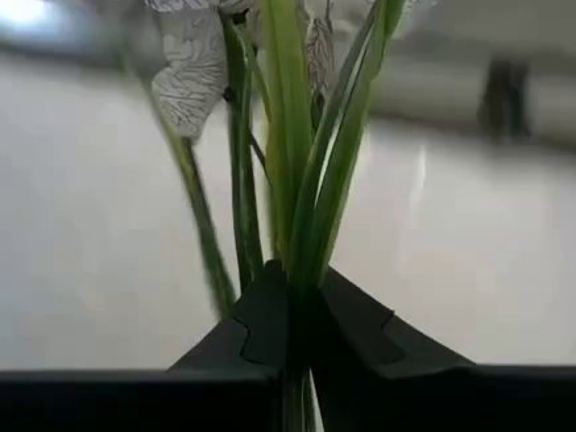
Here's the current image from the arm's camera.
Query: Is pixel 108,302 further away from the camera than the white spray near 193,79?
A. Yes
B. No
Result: A
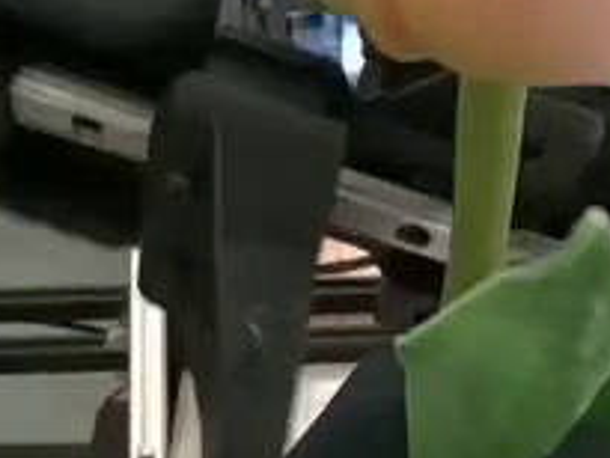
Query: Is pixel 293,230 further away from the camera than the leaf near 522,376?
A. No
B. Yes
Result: B
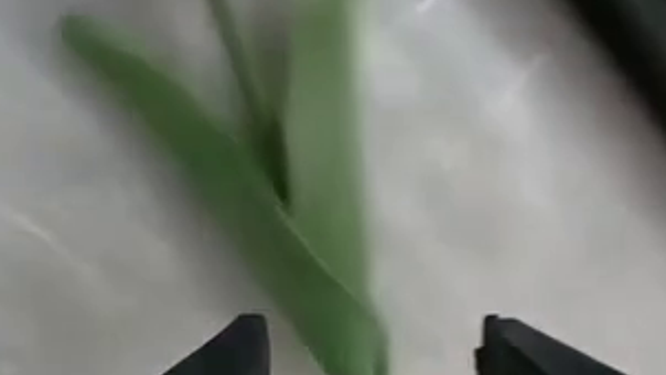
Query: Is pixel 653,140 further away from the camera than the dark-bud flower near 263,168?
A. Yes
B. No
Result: A
